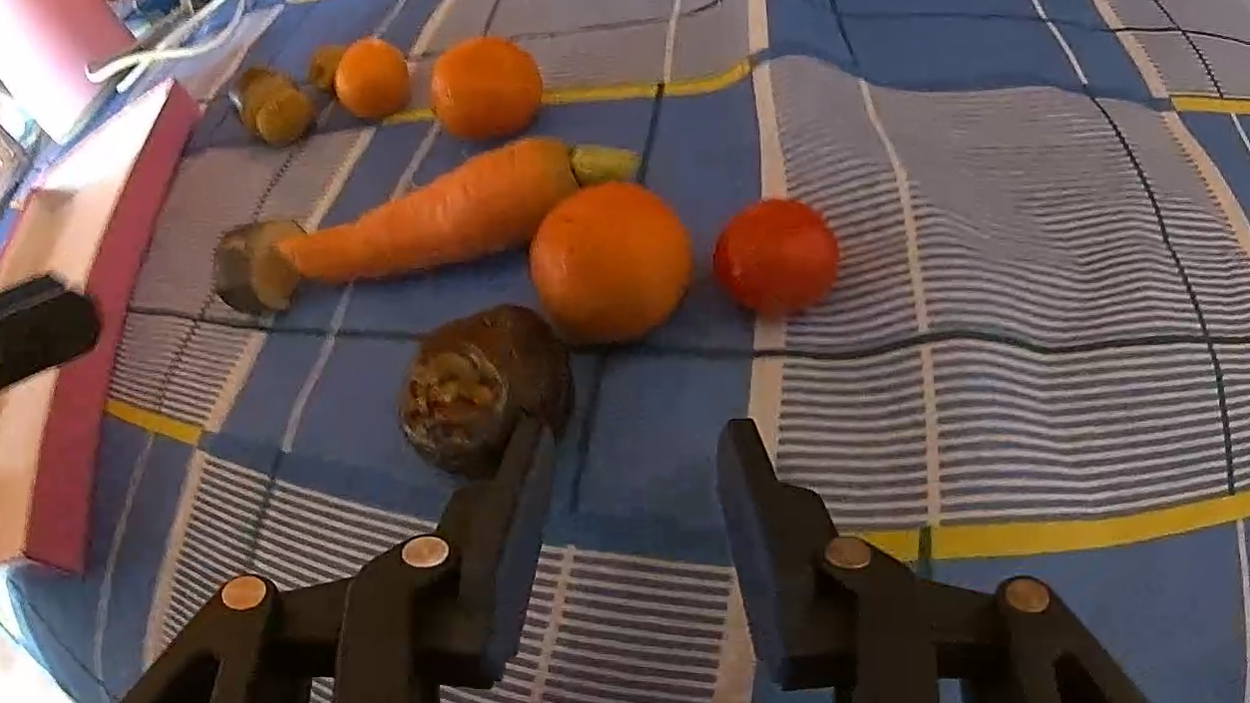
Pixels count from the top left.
Counting the red tomato at (777, 248) and the carrot, how many lie further left in the image than the carrot: one or none?
=> none
Horizontally in the camera view, the space between the red tomato at (777, 248) and the carrot lies on which side of the red tomato at (777, 248), right or left?
=> left
